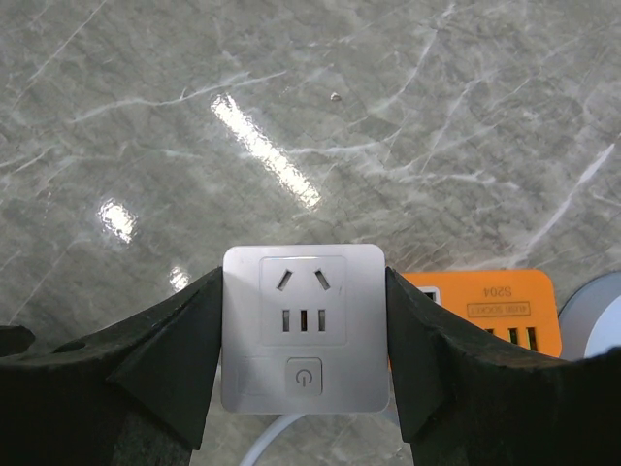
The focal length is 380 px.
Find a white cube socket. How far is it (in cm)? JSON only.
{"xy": [305, 345], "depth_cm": 13.3}
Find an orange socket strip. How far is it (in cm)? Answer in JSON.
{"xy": [509, 303], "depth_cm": 19.5}
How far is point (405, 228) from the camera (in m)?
0.230
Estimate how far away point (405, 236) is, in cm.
23.0
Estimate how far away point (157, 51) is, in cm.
22.6
